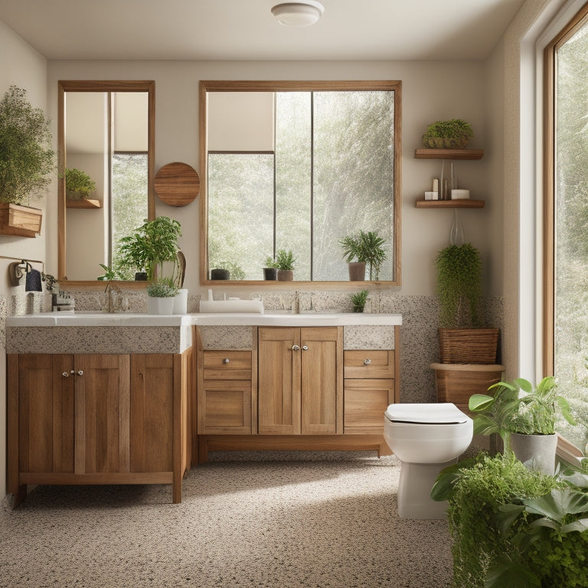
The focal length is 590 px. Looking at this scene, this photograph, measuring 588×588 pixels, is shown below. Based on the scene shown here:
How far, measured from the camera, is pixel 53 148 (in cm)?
386

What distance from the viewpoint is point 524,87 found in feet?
10.6

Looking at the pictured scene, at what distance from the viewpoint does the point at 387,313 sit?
13.0ft

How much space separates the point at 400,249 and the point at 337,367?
0.95 meters

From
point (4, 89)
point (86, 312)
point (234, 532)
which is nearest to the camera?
point (234, 532)

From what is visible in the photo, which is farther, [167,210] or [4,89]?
[167,210]

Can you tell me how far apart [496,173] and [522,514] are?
8.41 ft

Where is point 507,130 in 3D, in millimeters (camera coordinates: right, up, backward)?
(1244, 950, -3457)

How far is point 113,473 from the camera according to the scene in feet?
9.90

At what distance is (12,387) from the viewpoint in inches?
118

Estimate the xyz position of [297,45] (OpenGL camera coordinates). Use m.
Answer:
(0.02, 1.56, -3.73)

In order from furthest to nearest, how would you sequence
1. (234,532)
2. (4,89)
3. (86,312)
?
(86,312) > (4,89) > (234,532)

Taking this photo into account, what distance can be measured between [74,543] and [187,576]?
642 millimetres

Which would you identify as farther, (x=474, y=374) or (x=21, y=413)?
(x=474, y=374)

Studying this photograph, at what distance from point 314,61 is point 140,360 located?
2296mm

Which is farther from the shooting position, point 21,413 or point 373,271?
point 373,271

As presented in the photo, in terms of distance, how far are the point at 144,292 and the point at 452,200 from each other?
2.10 metres

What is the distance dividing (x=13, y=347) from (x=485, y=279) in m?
2.88

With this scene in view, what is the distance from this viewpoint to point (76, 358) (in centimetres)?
303

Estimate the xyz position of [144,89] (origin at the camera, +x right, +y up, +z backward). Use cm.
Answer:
(-99, 135, -393)

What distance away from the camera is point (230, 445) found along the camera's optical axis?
3682mm

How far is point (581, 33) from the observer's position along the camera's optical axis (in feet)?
8.97

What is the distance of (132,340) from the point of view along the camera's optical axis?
304 cm
